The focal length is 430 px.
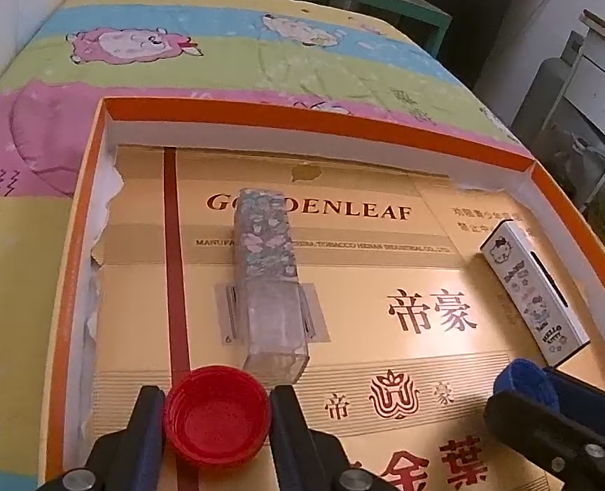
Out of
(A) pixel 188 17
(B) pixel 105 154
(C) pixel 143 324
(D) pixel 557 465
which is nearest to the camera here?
(D) pixel 557 465

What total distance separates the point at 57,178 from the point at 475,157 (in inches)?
10.19

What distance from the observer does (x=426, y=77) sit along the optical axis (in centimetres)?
46.4

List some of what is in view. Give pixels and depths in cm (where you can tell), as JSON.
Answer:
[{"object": "clear box", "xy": [268, 288]}, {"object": "red cap", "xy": [218, 423], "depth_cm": 11.9}]

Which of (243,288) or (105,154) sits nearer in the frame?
(243,288)

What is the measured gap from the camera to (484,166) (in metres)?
0.284

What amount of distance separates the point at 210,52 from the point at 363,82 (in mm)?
140

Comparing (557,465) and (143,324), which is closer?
(557,465)

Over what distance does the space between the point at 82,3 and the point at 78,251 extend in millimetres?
470

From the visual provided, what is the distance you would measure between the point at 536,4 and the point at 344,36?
197.1cm

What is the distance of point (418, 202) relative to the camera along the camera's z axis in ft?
0.819

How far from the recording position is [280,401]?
0.109 metres

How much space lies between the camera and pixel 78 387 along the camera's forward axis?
0.115 metres

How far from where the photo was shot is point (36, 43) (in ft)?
1.034

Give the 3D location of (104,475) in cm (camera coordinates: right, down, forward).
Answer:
(-4.0, 4.8, 7.4)

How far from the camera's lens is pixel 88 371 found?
0.403ft

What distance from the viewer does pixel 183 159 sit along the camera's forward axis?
0.219m

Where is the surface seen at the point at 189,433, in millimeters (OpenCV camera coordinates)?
(-32, 56, 116)
